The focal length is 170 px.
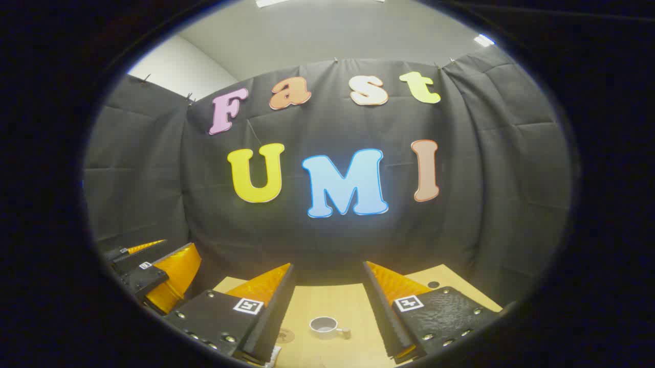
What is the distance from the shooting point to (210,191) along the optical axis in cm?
80.1

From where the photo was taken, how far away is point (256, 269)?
0.795 metres

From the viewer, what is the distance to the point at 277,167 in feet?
2.385

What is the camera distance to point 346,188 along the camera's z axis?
2.224ft

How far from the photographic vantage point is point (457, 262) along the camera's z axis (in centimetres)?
67.4

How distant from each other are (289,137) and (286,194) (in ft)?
0.962

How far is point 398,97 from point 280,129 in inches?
24.01

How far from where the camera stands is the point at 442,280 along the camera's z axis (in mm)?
519

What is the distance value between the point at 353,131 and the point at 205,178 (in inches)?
33.41

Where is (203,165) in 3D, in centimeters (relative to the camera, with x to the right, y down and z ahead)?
(-70.6, -23.0, 79.9)

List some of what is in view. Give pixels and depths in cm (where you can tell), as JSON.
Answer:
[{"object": "wooden desktop", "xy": [327, 301], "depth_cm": 55.8}, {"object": "small pale cup", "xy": [324, 326]}, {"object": "round tan coaster", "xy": [285, 336]}]

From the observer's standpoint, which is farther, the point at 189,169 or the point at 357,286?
the point at 189,169

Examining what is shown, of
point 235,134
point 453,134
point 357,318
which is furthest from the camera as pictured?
point 235,134

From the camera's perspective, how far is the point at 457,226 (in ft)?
2.165

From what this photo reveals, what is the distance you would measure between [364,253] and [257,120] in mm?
898

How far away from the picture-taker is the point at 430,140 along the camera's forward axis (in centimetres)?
62.4

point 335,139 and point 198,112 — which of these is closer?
point 335,139

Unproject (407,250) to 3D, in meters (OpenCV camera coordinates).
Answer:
(0.398, 0.267, 0.689)
